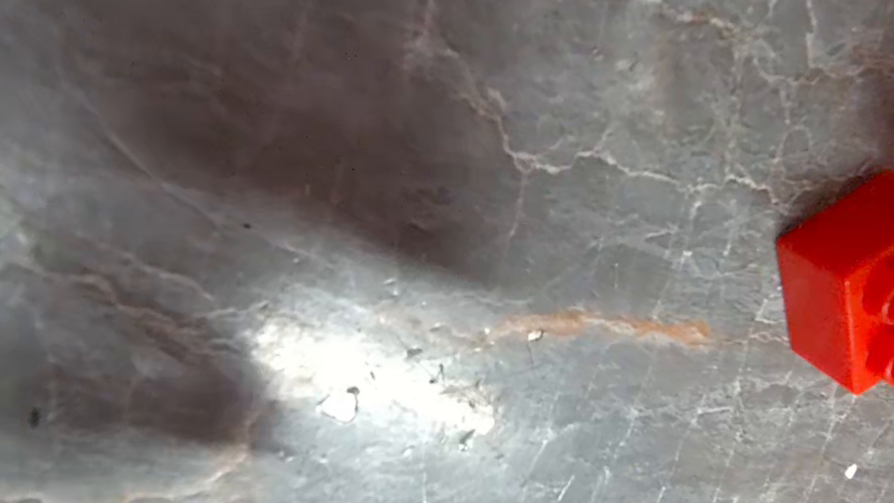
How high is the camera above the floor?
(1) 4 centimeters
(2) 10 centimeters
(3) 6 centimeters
(2) 10 centimeters
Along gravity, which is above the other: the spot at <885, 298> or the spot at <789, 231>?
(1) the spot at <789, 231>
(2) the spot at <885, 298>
(2) the spot at <885, 298>
